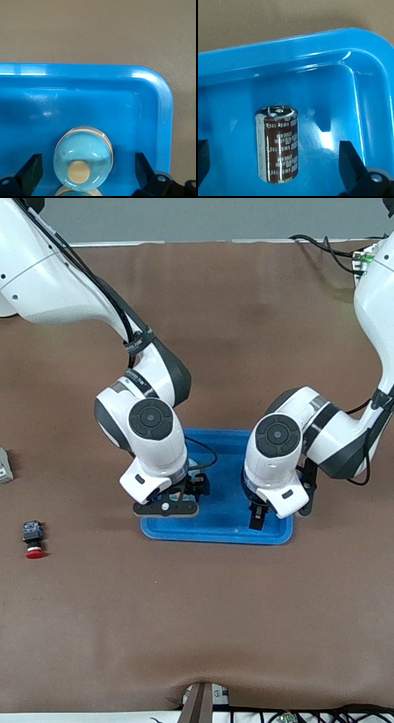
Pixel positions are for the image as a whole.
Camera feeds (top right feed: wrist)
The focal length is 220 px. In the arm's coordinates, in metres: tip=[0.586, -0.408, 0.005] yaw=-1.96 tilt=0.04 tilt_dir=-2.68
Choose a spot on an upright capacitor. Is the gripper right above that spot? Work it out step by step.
Upright capacitor: pixel (276, 144)
Where the gripper would land: (274, 152)
Error right in the image ≈ 0.002 m
Error up in the image ≈ 0.015 m
Image right, in the arm's axes = (cos(yaw), sin(yaw)) = (cos(-1.96), sin(-1.96)) = (-0.379, -0.925)
Image up, in the arm's axes = (-sin(yaw), cos(yaw)) = (0.925, -0.379)
Move = error right * image right + error up * image up = 0.002 * (-0.379, -0.925) + 0.015 * (0.925, -0.379) = (0.013, -0.008) m
Goal = tip + move = (0.586, -0.408) + (0.013, -0.008) = (0.599, -0.416) m
Distance to move = sqrt(0.013^2 + (-0.008)^2) = 0.015 m
Lined up (within 0.02 m)? 0.015 < 0.02, so yes
